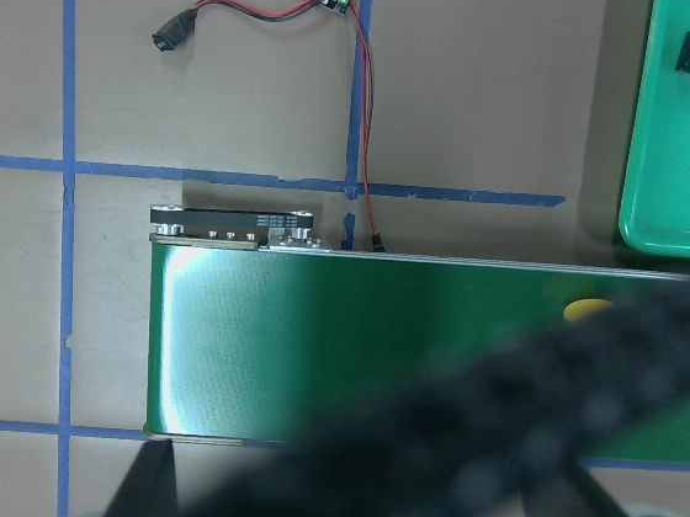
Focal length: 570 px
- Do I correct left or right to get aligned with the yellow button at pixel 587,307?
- Right
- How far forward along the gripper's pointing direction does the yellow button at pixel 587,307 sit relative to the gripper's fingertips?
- 27.5 cm
